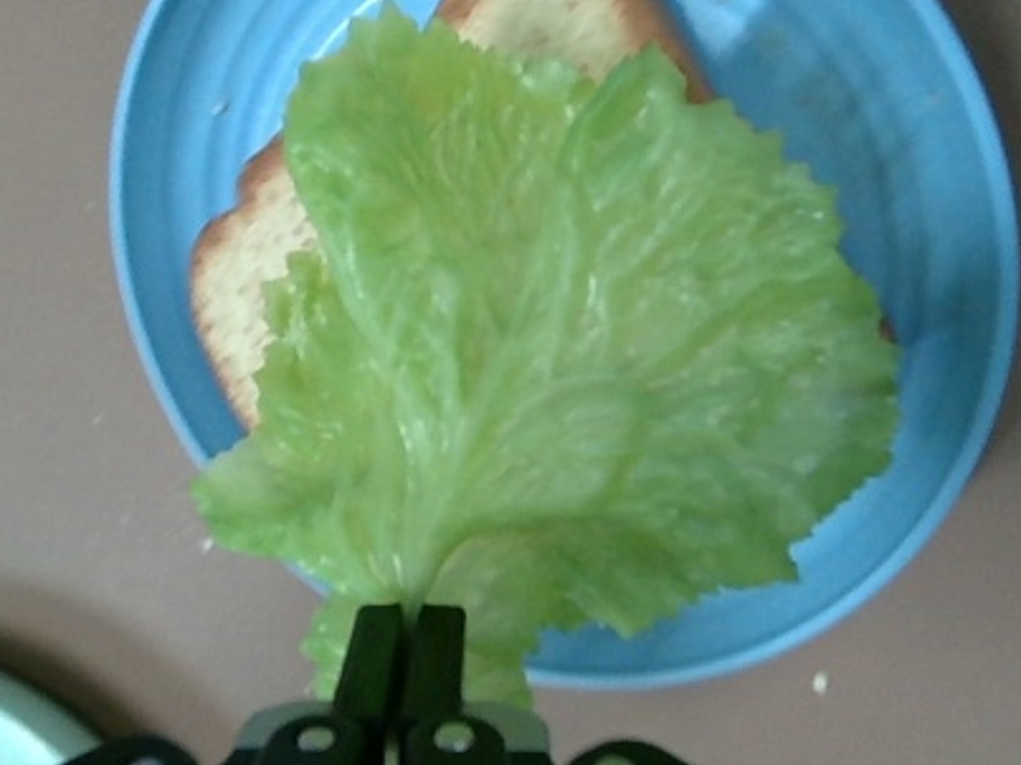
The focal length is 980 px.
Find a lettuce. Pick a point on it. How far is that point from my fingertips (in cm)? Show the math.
Where the fingertips would meet: at (416, 667), depth ≈ 16.4 cm
Lettuce: at (578, 371), depth ≈ 16.0 cm
Forward = object depth - fingertip depth = 16.0 - 16.4 = -0.4 cm
Right of the fingertips ≈ 2.7 cm
Down from the fingertips ≈ -5.0 cm
Straight-line distance = √(forward² + right² + down²) = √((-0.4)² + 2.7² + (-5.0)²) = 5.7 cm
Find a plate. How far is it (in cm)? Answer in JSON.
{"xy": [814, 26], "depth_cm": 18.1}
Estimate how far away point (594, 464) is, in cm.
16.0
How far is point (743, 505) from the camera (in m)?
0.164
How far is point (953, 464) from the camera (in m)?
0.185
